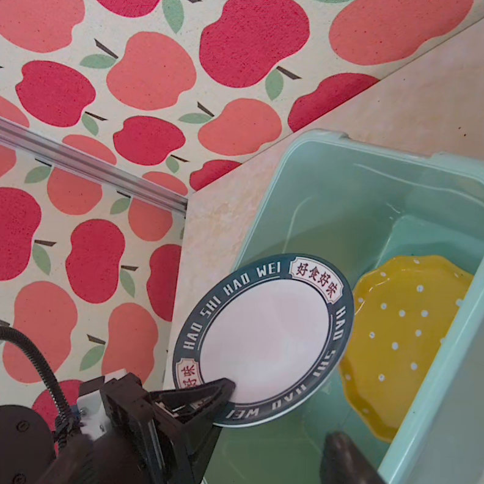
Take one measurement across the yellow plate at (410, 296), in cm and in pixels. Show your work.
Actual size ~ 18.3 cm
Edge pixels: (354, 408), (426, 257)
Size in the image = sqrt((426 - 354)**2 + (408 - 257)**2) = 167 px
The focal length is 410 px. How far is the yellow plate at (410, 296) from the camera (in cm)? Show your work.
Distance from the camera = focal length * actual size / size in the image = 410 * 18.3 / 167 = 44.9 cm
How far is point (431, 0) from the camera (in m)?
0.527
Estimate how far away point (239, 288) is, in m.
0.442
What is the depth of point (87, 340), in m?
0.891
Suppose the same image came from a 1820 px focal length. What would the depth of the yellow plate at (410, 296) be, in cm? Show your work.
Distance from the camera = focal length * actual size / size in the image = 1820 * 18.3 / 167 = 199.4 cm
